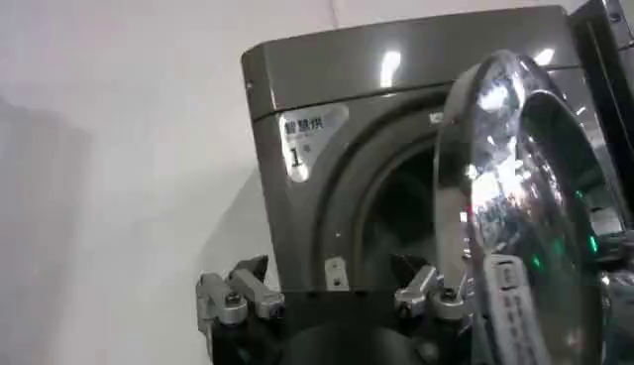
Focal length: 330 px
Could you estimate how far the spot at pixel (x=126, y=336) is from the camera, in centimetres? 111.5
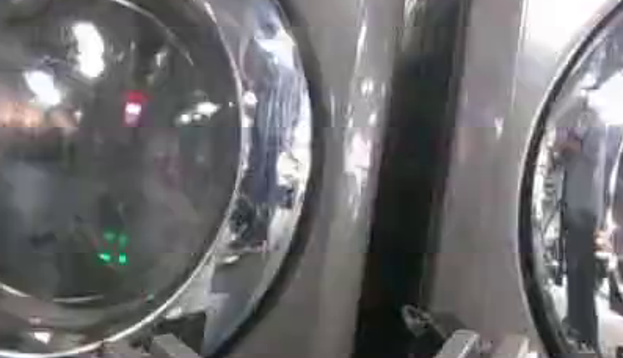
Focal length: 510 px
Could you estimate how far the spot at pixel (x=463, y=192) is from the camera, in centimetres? 56.7
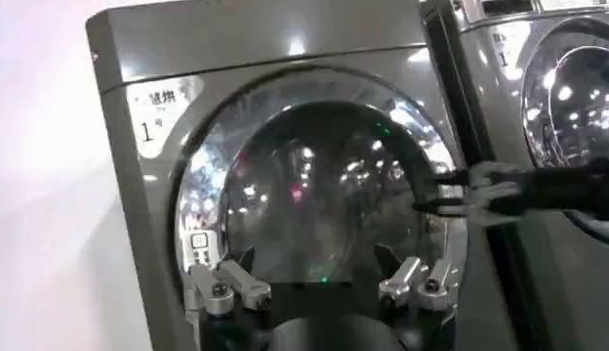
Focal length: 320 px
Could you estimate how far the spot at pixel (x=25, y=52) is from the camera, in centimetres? 112.2
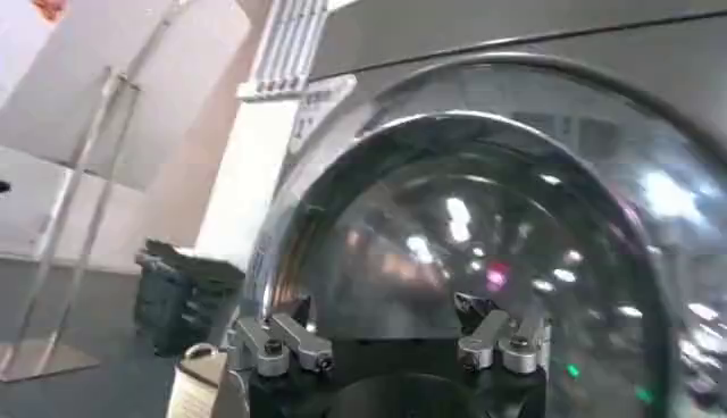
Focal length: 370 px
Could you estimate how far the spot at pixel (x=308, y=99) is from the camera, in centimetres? 50.8
